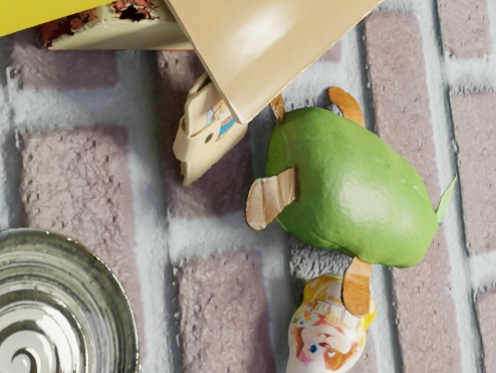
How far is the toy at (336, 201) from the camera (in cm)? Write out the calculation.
Edges: (271, 103), (435, 234)
Physical span ≈ 17.5 cm
Span in the image = √((435 − 271)² + (234 − 103)²) = 210 px
Focal length ≈ 920 px
Depth = focal length × physical span / span in the image = 920 × 17.5 / 210 = 76.7 cm
